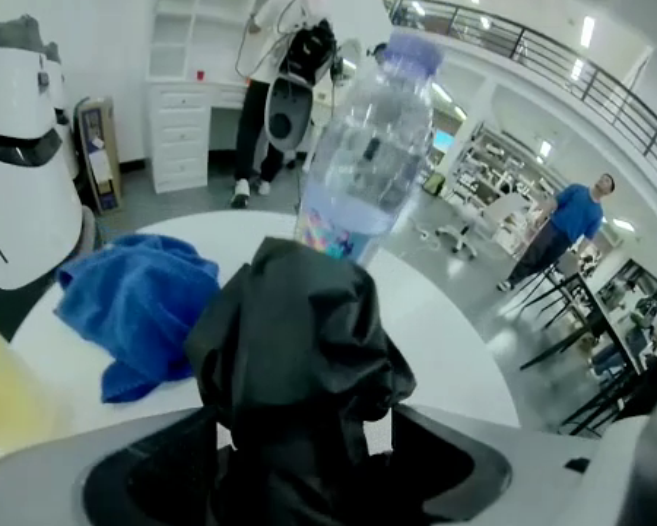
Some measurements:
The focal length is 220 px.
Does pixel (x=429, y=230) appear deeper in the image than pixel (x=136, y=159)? yes
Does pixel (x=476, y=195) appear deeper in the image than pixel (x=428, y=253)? yes
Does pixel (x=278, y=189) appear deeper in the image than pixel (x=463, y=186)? no
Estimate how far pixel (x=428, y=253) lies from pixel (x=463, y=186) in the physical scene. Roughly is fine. 10 ft
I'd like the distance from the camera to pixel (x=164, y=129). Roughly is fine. 4 ft
